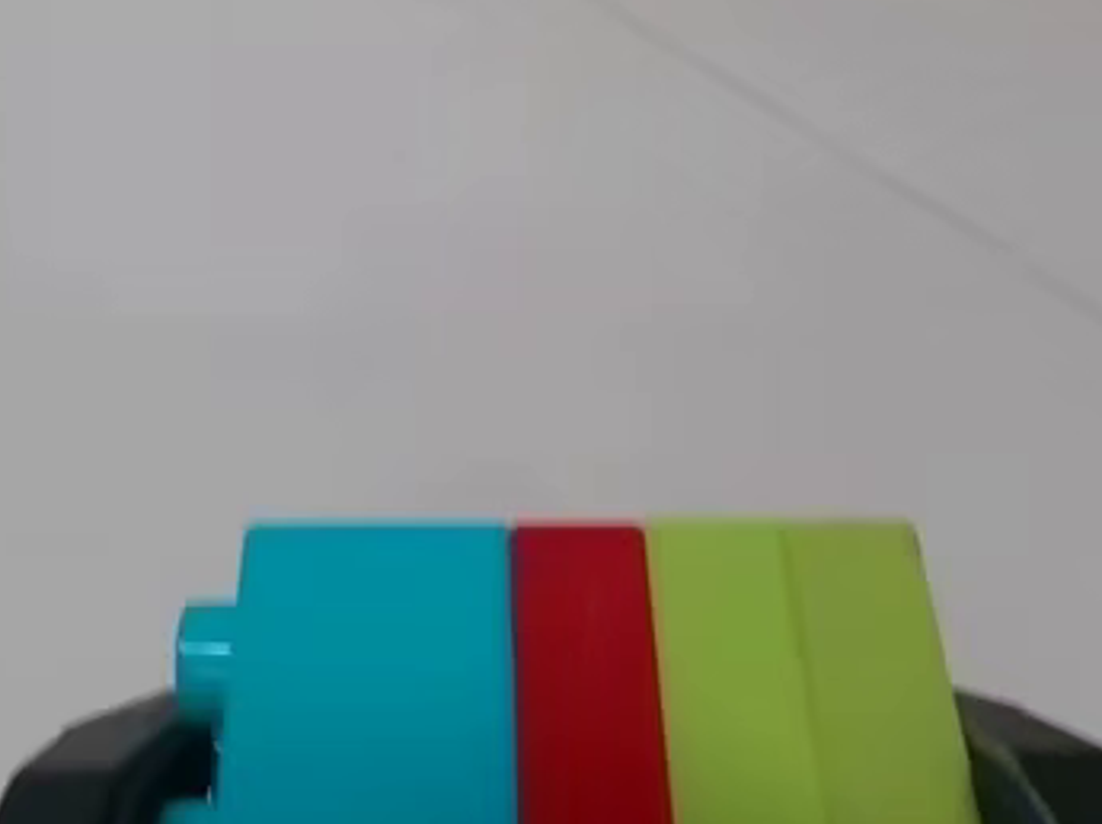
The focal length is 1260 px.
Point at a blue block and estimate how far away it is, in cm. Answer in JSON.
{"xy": [356, 678], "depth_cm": 8.3}
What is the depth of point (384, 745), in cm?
8.0
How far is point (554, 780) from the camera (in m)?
0.078
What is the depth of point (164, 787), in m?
0.082
